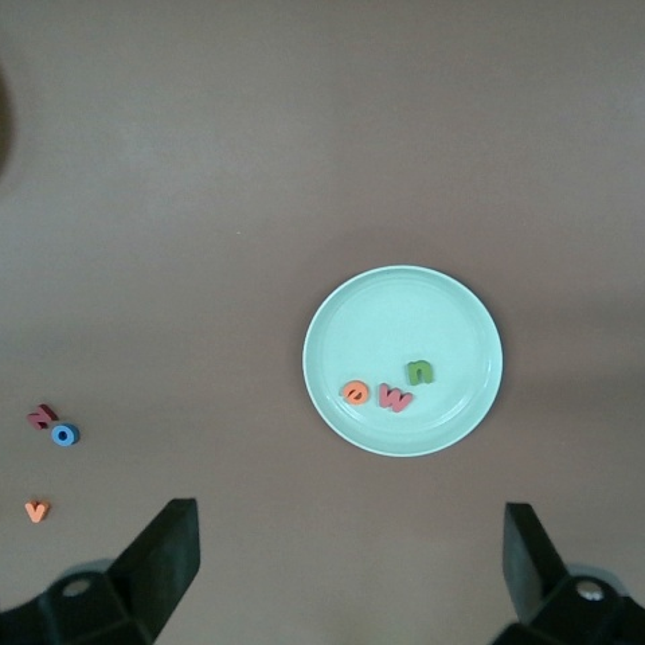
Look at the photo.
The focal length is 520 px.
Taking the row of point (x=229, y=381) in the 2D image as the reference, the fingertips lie below it.
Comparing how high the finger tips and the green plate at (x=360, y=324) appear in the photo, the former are lower.
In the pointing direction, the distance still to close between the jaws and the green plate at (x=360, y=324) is 37 cm.
